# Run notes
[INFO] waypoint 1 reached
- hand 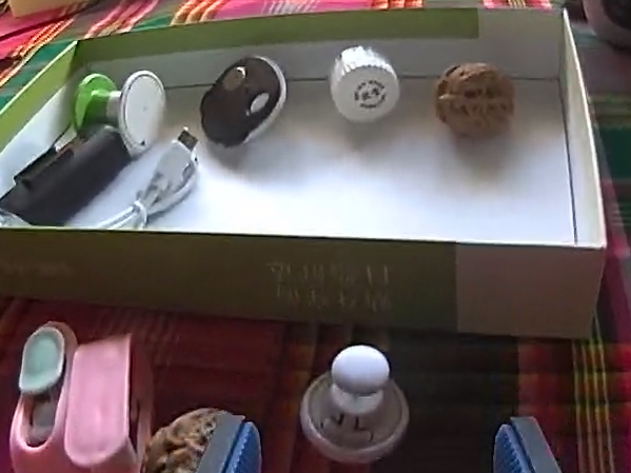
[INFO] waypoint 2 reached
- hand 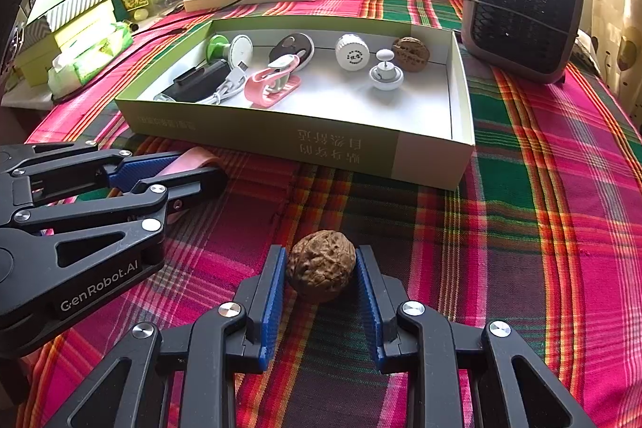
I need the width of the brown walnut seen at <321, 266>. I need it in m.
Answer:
0.030
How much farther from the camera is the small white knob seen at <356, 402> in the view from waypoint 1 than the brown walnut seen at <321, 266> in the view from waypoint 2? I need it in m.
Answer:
0.039
